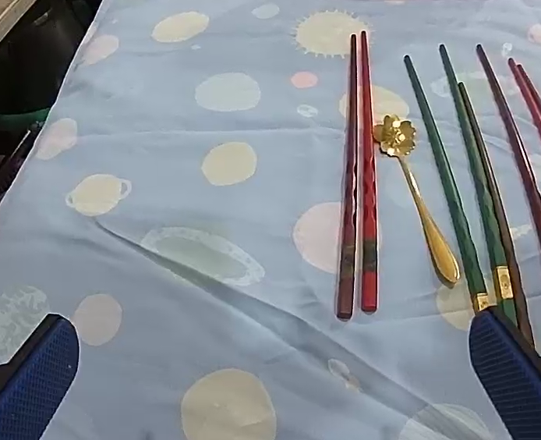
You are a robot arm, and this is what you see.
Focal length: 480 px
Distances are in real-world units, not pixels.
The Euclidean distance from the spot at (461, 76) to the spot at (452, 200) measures 121 millimetres.
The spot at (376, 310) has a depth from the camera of 238 millimetres.
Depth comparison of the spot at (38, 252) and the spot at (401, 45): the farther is the spot at (401, 45).
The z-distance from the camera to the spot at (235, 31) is 389 millimetres.
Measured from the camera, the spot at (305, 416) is 212 millimetres away.
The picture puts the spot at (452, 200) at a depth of 268 millimetres.
